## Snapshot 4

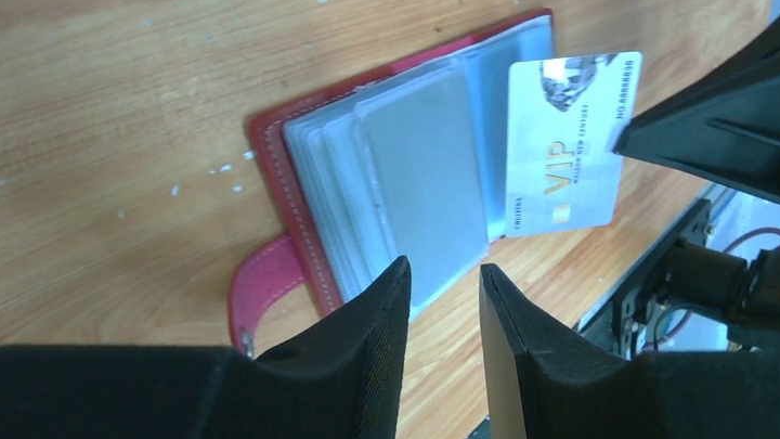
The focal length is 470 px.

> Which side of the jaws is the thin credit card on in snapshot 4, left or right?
Right
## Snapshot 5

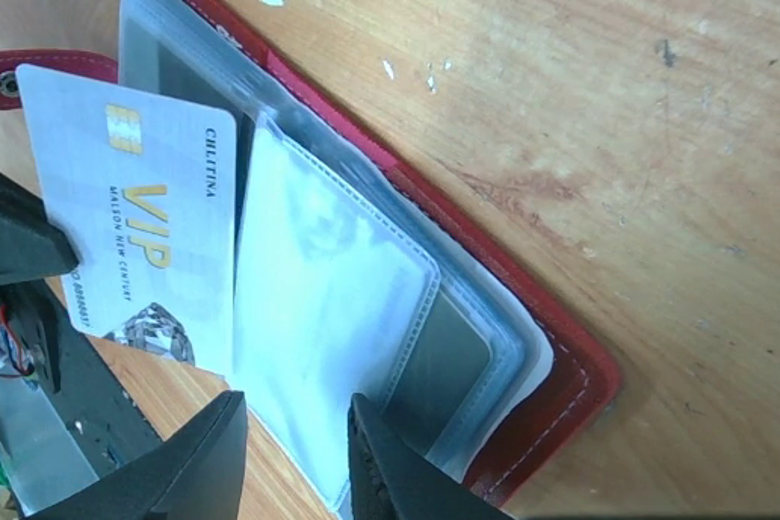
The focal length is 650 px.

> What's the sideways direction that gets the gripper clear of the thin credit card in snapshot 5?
Right
